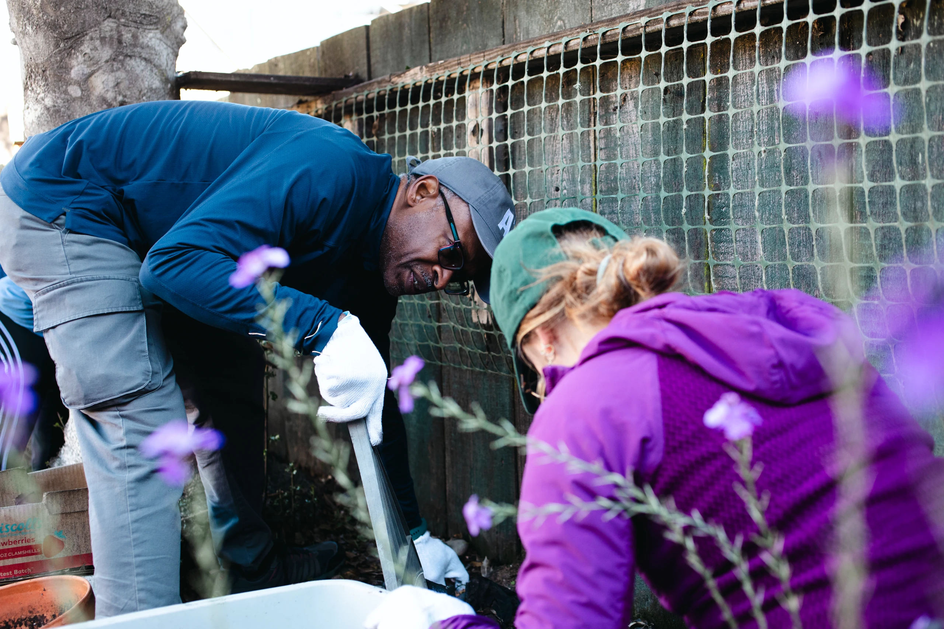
1. Can you estimate how wide the white gardening glove seen at (352, 377) actually is? Roughly is fine.
10 cm
2. For this image, determine the depth of the gray baseball cap seen at (477, 199). Roughly is fine.
168 cm
3. Give the 3D distance separating the white gardening glove seen at (352, 377) and the black sneaker seen at (290, 567). Roughly is fine.
75 cm
